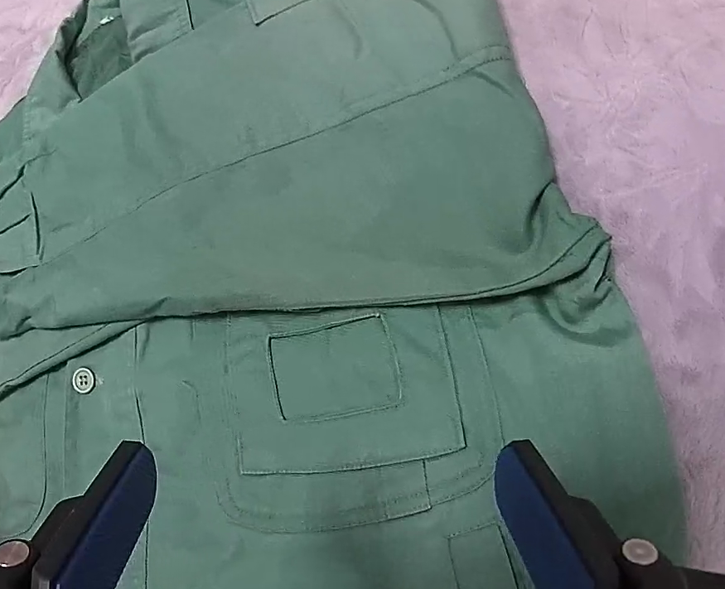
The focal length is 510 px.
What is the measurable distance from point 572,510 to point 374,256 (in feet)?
0.45

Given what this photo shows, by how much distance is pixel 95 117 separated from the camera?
0.26m

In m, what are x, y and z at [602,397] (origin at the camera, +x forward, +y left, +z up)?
(0.184, -0.096, -0.040)

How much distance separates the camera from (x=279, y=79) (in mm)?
224

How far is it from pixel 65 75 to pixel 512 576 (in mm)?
378

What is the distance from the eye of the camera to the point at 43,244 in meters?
0.25

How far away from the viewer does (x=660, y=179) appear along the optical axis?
0.20 metres

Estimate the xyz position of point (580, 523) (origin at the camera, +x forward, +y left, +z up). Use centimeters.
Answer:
(7.9, -4.0, -4.0)

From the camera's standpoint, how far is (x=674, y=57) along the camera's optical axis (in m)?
0.20

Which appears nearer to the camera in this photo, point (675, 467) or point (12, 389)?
point (675, 467)

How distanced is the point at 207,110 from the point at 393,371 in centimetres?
15.4

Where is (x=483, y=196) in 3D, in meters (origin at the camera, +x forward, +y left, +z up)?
(0.201, -0.049, 0.040)

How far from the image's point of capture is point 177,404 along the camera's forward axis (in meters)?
0.21

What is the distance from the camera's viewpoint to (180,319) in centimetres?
22.1

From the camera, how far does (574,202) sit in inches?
8.18

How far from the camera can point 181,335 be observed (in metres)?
0.22

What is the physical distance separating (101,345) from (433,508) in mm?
173

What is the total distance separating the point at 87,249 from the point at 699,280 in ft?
0.96

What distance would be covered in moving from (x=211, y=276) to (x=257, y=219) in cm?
3.1
